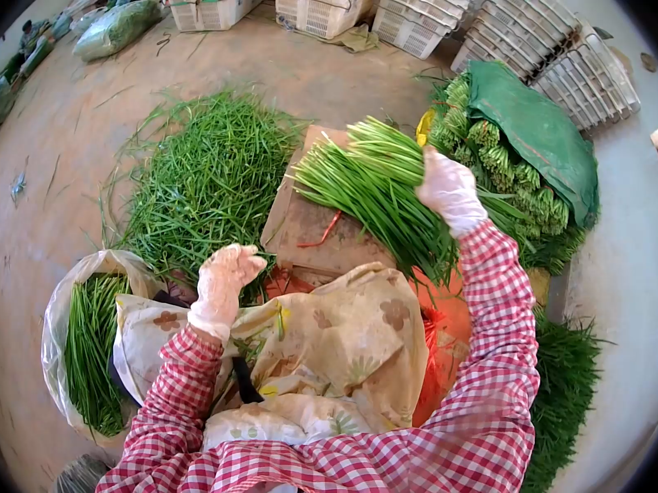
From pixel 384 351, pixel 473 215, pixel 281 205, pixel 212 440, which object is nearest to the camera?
pixel 212 440

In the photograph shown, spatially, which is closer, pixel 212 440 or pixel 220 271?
pixel 212 440

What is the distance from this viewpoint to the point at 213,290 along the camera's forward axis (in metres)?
0.30

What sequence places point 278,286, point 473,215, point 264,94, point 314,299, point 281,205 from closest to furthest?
point 473,215, point 314,299, point 281,205, point 278,286, point 264,94

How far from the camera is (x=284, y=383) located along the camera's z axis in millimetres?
361

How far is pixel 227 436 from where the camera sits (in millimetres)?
211

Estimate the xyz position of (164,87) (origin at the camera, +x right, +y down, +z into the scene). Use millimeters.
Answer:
(-790, -779, 846)

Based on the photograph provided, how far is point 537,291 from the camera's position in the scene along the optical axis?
98.5 cm

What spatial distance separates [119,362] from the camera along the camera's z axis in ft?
0.88

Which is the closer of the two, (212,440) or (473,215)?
(212,440)

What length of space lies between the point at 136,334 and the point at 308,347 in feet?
1.04

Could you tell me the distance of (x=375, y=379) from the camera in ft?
1.14

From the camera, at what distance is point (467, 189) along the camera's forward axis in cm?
30.3

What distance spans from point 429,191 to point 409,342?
225 millimetres

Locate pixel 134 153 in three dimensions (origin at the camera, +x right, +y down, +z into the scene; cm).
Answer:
(-81.4, -39.9, 77.4)

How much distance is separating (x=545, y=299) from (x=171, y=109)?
2.09 metres

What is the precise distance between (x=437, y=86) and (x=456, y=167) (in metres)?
1.09

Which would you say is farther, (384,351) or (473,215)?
(384,351)

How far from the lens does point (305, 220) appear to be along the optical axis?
0.55 m

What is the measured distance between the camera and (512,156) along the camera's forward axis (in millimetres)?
809

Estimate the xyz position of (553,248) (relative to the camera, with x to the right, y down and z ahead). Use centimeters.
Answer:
(121.7, 0.3, 95.6)

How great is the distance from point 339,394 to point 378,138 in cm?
40.4

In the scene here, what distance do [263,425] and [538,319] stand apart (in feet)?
4.08
